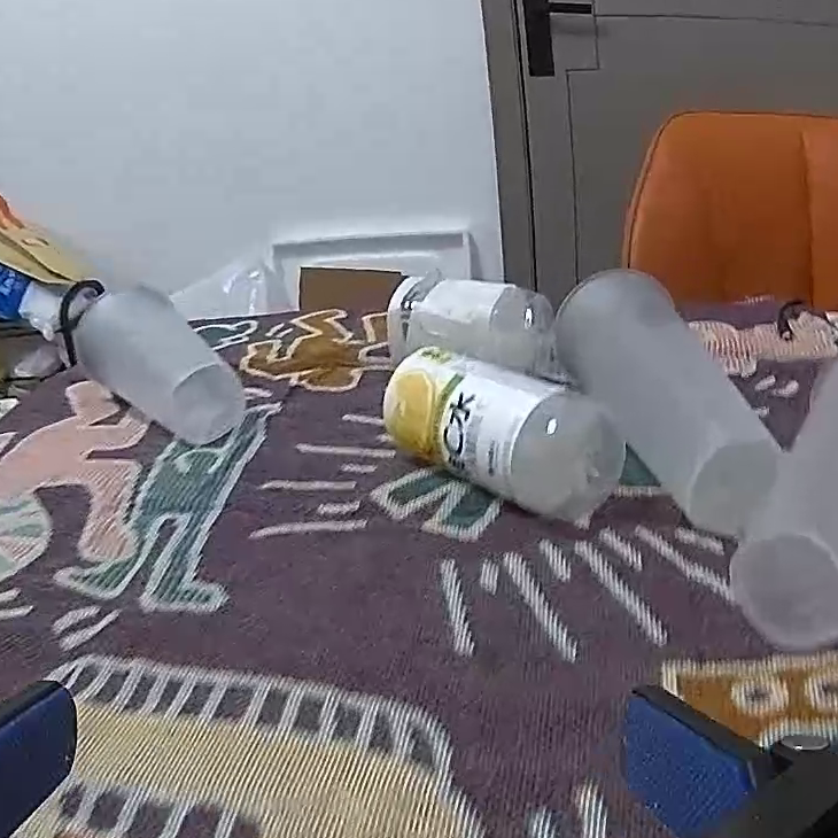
Before the grasp: does the labelled bottle at [542, 448] fit within a 1 in grip aperture?
No
Find the real distance, not the image one, between the labelled bottle at [542, 448] and the white paper label at [459, 412]. (Unit: inches) Reply in plain English.
Around 2.0 in, point to point.
